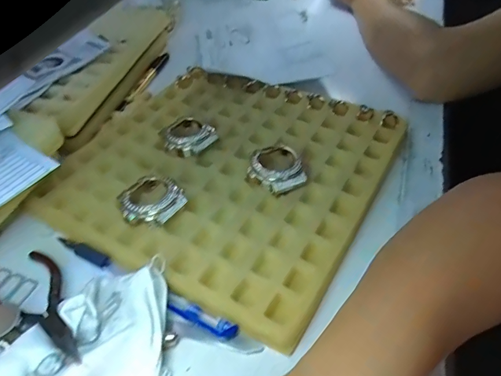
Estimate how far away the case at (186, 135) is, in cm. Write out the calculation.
Endpoints: (162, 136), (218, 136)
Physical size ~ 5.2 cm
Apparent size = 218 - 162 = 56 px
Focal length ~ 400 px
Depth = focal length * physical size / apparent size = 400 * 5.2 / 56 = 37.1 cm
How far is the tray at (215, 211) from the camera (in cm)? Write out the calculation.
Endpoints: (65, 158), (322, 299)
Physical size ~ 25.8 cm
Apparent size = sqrt((322 - 65)**2 + (299 - 158)**2) = 293 px
Depth = focal length * physical size / apparent size = 400 * 25.8 / 293 = 35.2 cm
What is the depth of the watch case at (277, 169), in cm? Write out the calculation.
Endpoints: (247, 174), (306, 174)
Physical size ~ 4.9 cm
Apparent size = 306 - 247 = 59 px
Depth = focal length * physical size / apparent size = 400 * 4.9 / 59 = 33.2 cm
